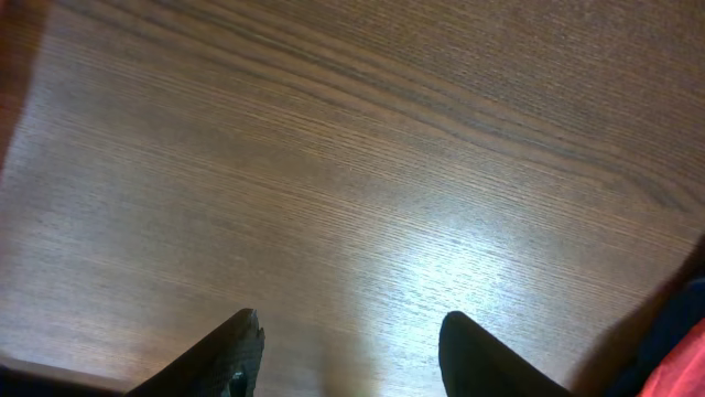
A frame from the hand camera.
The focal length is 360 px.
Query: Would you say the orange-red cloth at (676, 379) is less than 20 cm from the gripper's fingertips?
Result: no
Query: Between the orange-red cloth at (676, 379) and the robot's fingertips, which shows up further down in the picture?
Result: the orange-red cloth at (676, 379)
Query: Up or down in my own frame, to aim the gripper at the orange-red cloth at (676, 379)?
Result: down
